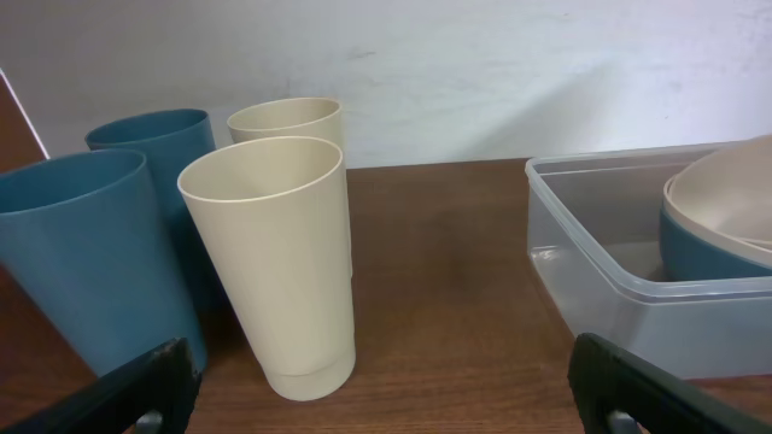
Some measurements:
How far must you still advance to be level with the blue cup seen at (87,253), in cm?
roughly 10.9 centimeters
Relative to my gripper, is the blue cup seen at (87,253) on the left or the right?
left
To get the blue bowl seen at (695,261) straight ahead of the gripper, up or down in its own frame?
down
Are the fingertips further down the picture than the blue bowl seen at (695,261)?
yes
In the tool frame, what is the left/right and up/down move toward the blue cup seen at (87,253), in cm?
16.2 centimeters to the left, 3.8 centimeters down
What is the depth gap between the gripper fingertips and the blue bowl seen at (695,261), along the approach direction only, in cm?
roughly 17.7 centimeters
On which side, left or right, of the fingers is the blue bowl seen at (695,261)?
right
